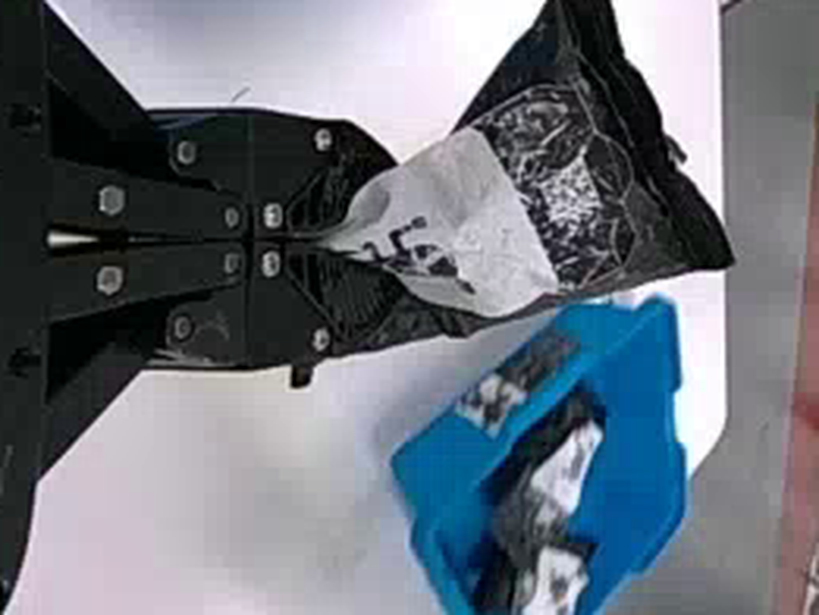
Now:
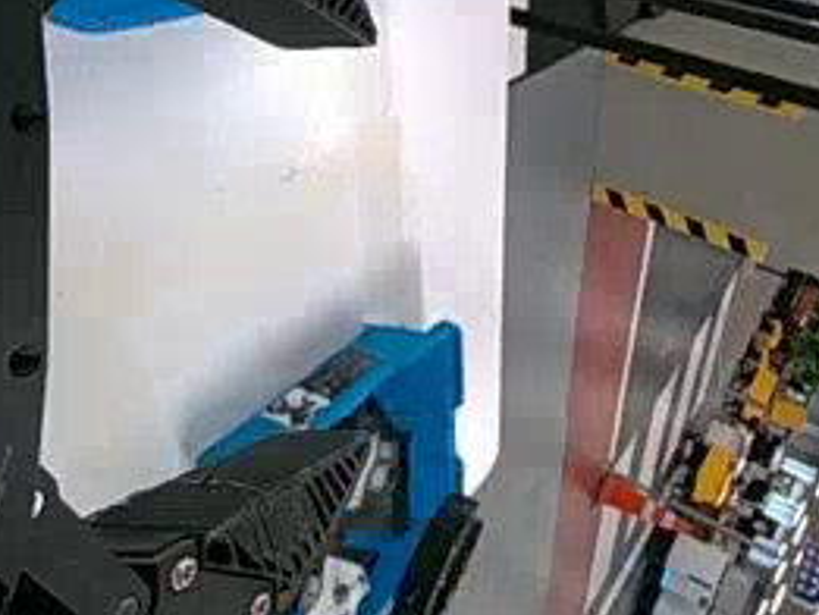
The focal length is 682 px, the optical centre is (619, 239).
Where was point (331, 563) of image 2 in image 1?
[545, 556]
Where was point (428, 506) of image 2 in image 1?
[649, 496]
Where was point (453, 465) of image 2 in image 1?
[674, 453]
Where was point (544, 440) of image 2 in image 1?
[772, 381]
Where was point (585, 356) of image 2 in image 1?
[813, 293]
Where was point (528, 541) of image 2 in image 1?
[758, 478]
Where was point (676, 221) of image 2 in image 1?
out of view
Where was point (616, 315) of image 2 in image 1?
out of view
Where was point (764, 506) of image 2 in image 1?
out of view
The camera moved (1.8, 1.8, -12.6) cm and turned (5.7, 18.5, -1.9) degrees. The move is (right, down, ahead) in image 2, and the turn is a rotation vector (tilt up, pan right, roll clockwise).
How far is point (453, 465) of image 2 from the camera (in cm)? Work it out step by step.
In image 1: (674, 453)
Lens distortion: small
Without the rotation = (674, 453) rotated by (-5.7, -18.5, 1.9) degrees = (439, 536)
Shift in y = 536 − 465 = 71 px
Pixels from centre = 536 − 239 = 297 px
Depth = (focal length × move down − pixels from centre × move ahead) ÷ shift = (682 × 1.8 − 297 × (-12.6)) ÷ 71 = (1227.6 − (-3742.2)) ÷ 71 = 4969.8 ÷ 71 = 70.0 cm
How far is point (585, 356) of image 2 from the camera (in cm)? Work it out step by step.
In image 1: (813, 293)
Lens distortion: small
Without the rotation = (813, 293) rotated by (-5.7, -18.5, 1.9) degrees = (586, 362)
Shift in y = 362 − 356 = 6 px, too small to triangulate
Estimated depth ≈ 372.5 cm
